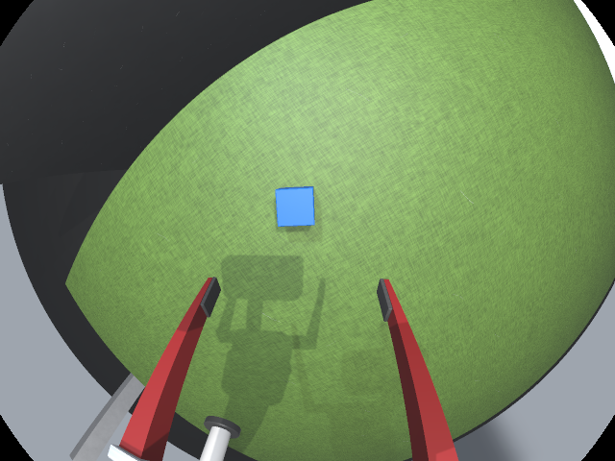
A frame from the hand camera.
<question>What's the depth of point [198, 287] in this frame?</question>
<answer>26.4 cm</answer>
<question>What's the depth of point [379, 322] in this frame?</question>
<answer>26.6 cm</answer>
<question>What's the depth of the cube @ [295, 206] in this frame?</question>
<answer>19.9 cm</answer>
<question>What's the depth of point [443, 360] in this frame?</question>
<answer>28.6 cm</answer>
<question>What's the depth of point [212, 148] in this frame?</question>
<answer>22.0 cm</answer>
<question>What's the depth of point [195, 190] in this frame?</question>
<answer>23.3 cm</answer>
